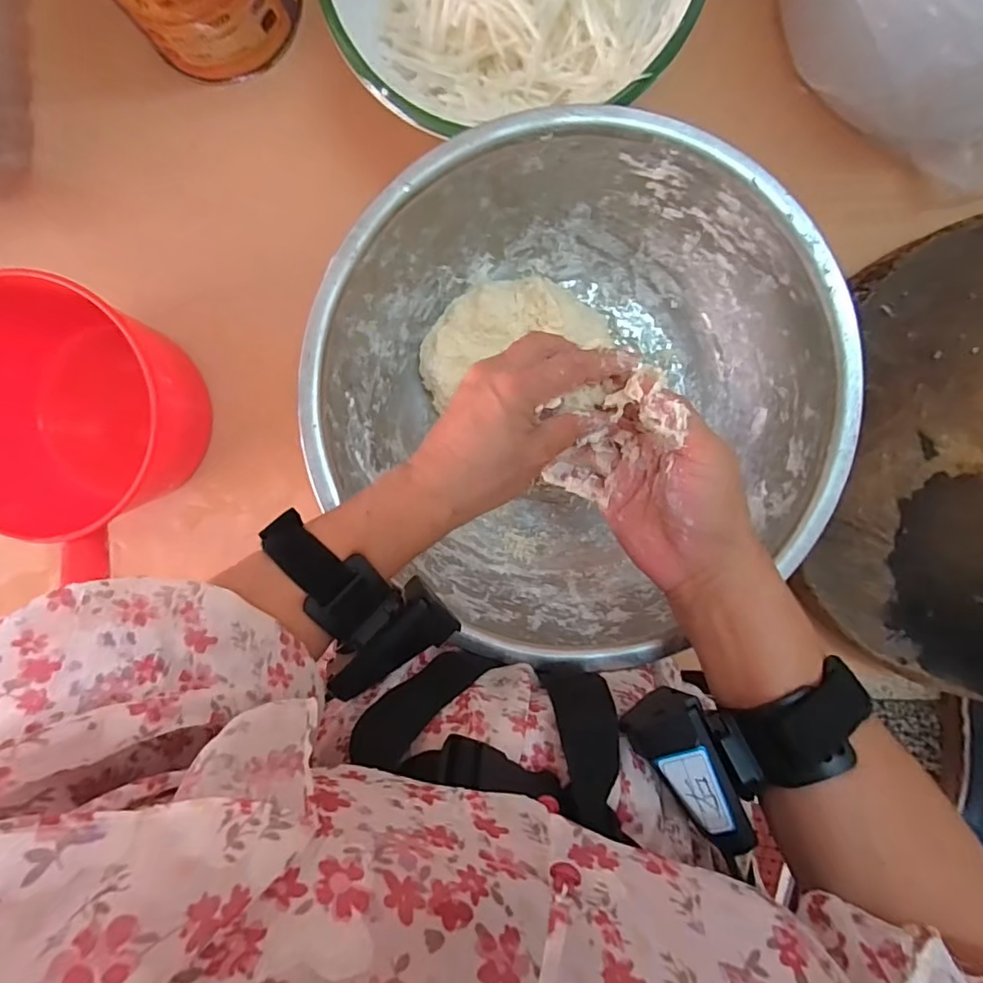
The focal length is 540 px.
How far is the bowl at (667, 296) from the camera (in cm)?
39.0
